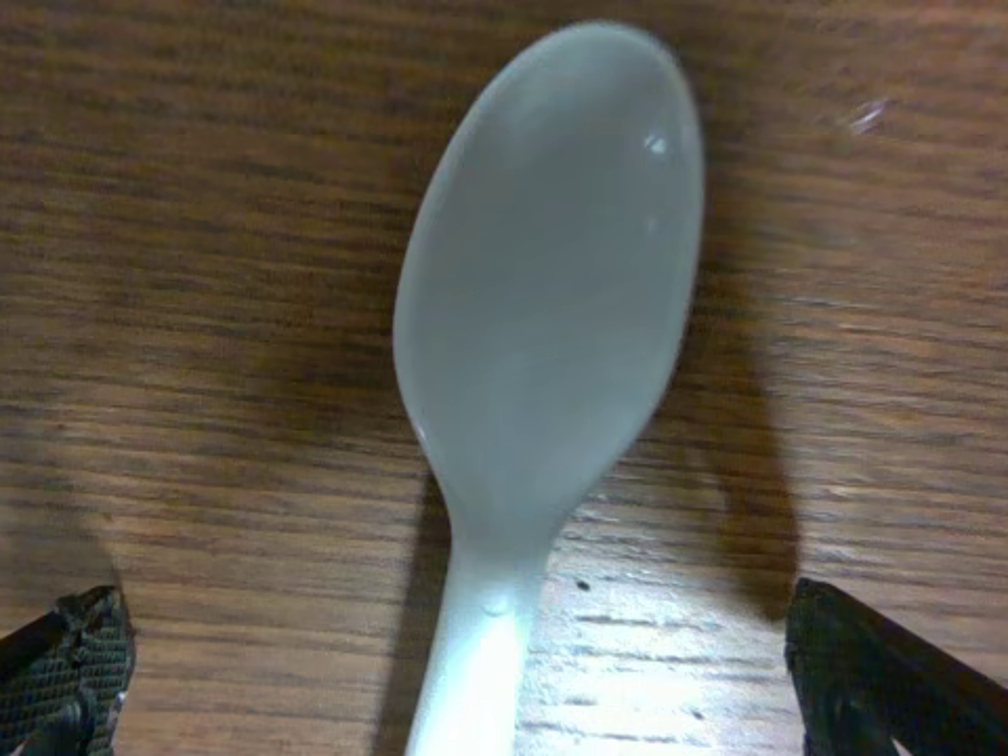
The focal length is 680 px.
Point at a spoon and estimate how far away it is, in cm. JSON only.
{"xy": [553, 255], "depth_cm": 7.7}
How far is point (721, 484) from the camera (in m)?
0.095
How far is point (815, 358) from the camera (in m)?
0.090
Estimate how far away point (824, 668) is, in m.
0.086
